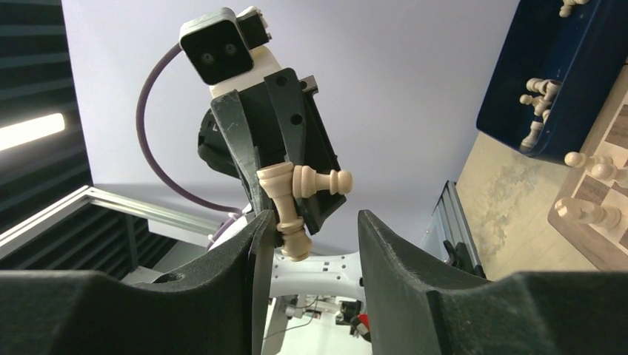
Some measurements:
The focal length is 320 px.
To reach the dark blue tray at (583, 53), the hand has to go right.
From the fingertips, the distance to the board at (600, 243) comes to 22.8 cm.
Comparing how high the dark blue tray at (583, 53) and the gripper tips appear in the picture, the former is higher.
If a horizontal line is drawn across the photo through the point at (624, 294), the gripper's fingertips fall above it.
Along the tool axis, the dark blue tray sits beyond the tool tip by 16.2 cm.
